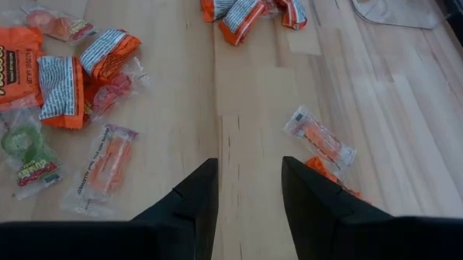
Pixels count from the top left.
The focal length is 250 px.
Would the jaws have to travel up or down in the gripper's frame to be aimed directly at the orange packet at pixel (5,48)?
Up

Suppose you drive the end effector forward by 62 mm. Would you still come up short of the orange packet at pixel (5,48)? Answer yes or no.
Yes

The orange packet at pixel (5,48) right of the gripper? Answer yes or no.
No

